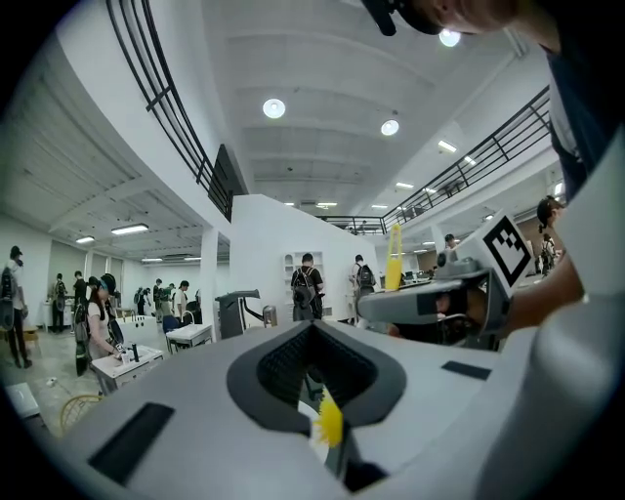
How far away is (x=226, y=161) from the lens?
198.49 inches

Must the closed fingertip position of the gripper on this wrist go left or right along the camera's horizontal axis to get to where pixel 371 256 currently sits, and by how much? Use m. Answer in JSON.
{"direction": "right", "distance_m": 1.735}

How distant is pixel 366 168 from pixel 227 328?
802.4 cm

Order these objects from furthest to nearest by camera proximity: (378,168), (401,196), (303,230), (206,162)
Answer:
(401,196)
(378,168)
(303,230)
(206,162)

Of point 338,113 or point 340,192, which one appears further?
point 340,192

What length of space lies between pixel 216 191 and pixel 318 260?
3098 mm

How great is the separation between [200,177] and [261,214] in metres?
1.768

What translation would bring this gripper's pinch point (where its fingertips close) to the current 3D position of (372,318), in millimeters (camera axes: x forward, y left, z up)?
(15, -50, -13)

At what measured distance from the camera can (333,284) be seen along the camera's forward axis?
361.6cm

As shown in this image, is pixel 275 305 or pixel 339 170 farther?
pixel 339 170

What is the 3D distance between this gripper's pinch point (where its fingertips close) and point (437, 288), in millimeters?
101

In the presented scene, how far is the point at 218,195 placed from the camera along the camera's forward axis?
322.1 cm

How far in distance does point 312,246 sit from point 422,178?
6871 mm

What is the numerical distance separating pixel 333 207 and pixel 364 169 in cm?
337.0

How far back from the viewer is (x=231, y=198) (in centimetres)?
388.9

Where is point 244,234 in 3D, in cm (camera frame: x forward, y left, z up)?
(360.6, 171.8, 36.9)

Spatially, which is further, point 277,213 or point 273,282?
point 277,213

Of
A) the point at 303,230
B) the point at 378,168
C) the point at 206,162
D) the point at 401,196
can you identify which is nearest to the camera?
the point at 206,162

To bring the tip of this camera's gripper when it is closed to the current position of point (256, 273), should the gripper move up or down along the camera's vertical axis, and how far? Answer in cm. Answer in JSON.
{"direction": "down", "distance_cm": 54.7}

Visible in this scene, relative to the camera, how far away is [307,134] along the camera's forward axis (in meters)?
4.621

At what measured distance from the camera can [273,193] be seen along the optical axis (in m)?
7.542

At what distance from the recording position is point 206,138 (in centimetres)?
236.9

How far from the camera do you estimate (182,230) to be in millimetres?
2890

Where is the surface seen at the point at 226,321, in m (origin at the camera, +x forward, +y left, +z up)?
(1.915, 1.287, -1.107)

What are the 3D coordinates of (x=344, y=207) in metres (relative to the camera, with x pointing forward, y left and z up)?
(9.421, -2.214, 2.769)

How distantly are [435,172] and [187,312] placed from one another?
9.837 metres

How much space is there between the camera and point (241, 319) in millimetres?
2013
